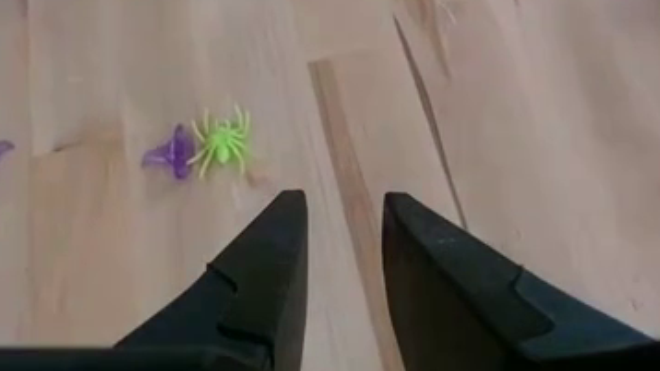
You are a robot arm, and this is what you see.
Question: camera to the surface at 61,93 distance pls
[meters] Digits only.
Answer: 0.271

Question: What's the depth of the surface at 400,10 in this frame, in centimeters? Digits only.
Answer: 27.1

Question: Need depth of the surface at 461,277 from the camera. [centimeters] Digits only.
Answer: 7.6

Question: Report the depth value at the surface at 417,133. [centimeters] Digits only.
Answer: 25.3

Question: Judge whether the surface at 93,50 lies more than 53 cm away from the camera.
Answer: no

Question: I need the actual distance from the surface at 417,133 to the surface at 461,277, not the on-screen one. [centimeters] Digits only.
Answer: 18.1

